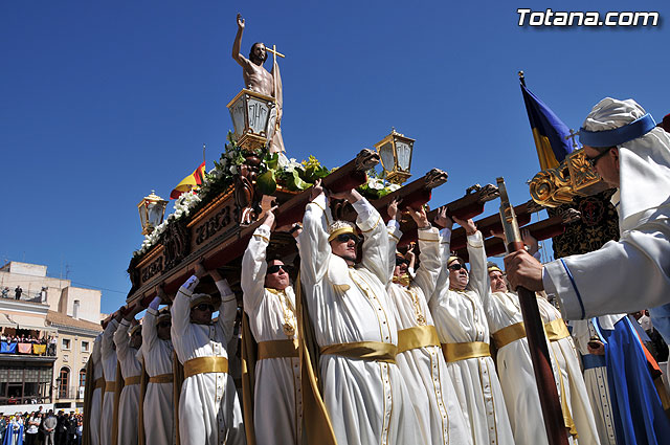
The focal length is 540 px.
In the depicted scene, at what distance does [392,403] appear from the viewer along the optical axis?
3.65 m

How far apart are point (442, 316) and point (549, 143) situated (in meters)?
5.93

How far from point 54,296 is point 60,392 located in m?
12.1

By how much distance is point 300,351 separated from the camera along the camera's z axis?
3779 mm

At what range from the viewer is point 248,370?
4.62 meters

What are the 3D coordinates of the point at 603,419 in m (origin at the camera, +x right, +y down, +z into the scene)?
(2.65, 1.95, 5.34)

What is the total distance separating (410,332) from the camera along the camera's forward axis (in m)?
4.44

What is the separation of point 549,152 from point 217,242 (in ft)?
21.6

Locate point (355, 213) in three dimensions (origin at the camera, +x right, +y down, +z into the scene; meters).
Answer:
(0.19, -0.09, 5.00)

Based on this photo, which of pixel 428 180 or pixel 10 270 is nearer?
pixel 428 180

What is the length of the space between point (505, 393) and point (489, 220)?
1.67m

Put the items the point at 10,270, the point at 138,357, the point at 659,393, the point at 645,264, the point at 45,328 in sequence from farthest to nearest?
the point at 10,270
the point at 45,328
the point at 138,357
the point at 659,393
the point at 645,264

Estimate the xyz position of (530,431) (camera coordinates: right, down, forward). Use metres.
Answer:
(1.69, 1.81, 4.66)

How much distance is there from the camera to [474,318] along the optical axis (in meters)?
4.84

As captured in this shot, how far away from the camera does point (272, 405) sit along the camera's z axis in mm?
4324

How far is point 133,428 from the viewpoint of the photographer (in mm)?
6598

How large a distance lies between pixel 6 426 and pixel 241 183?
57.9ft

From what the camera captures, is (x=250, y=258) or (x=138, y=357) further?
(x=138, y=357)

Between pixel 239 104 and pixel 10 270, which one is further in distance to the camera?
pixel 10 270

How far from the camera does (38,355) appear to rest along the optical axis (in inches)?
1388

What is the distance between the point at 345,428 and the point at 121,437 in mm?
4212

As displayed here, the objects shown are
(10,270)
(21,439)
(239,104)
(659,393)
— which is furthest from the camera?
(10,270)

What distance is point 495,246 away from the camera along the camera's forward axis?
6.24m
